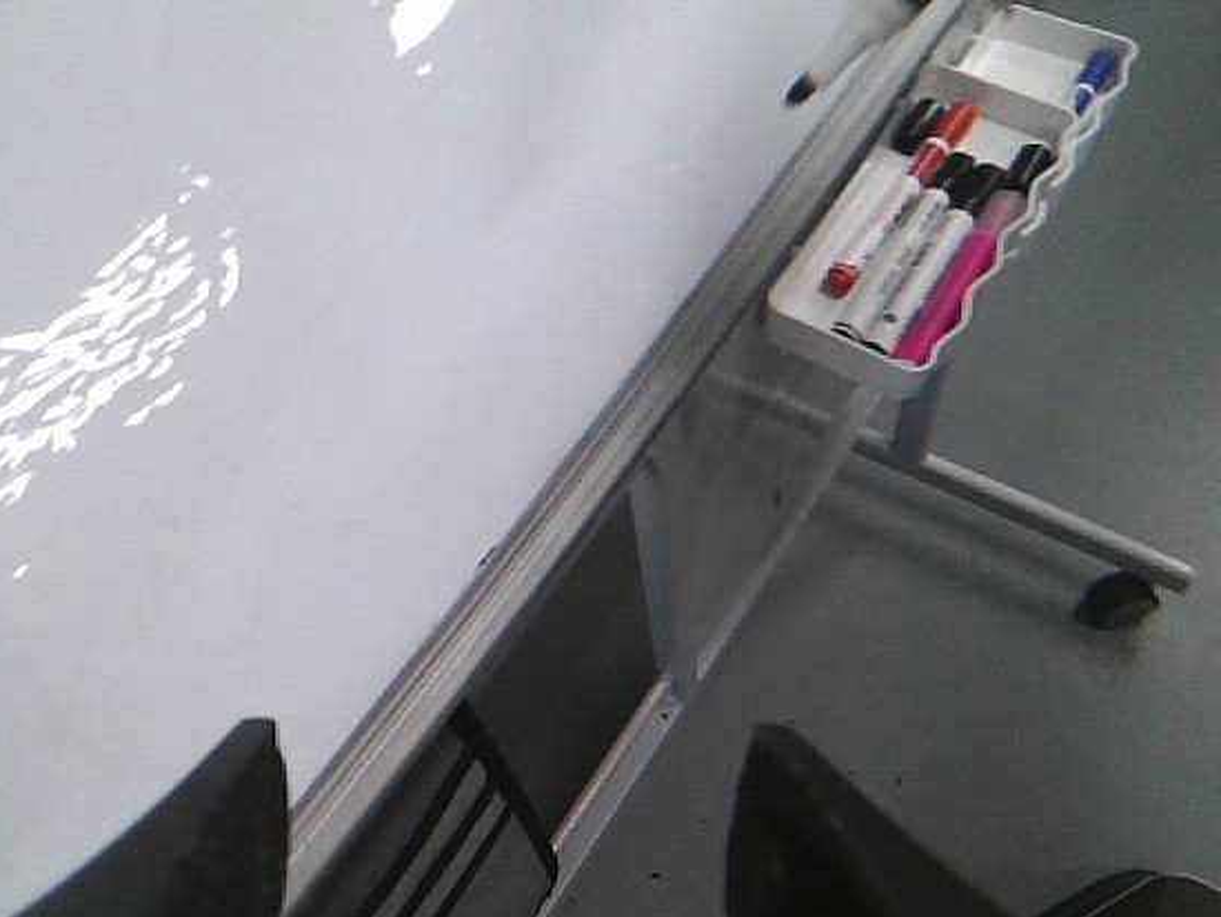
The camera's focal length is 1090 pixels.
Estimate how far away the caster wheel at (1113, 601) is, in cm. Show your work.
Real size ~ 5.4 cm
Opposite edges: (1102, 579), (1126, 627)
Size in pixels = sqrt((1126 - 1102)**2 + (627 - 579)**2) = 54 px
Depth = focal length * real size / size in pixels = 1090 * 5.4 / 54 = 109.0 cm
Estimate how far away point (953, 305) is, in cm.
53.1
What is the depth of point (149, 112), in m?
0.268
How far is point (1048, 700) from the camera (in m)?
1.121
